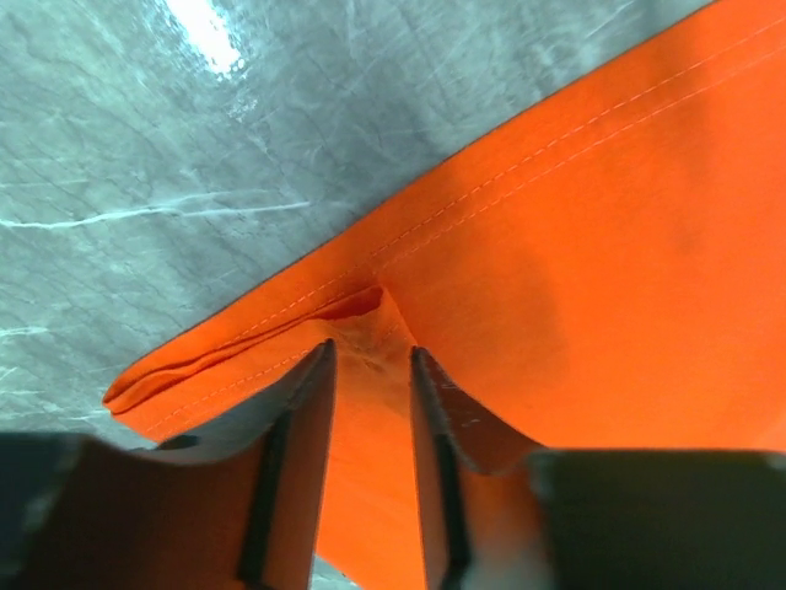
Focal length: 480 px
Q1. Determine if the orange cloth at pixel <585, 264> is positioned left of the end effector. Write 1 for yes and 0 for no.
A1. 0

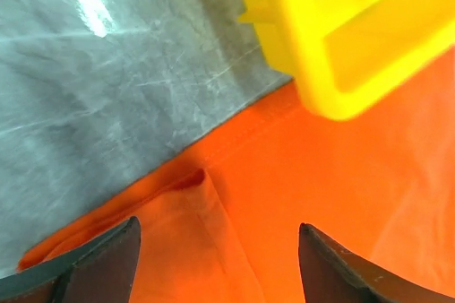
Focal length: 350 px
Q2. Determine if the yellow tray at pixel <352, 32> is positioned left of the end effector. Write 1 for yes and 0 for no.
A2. 0

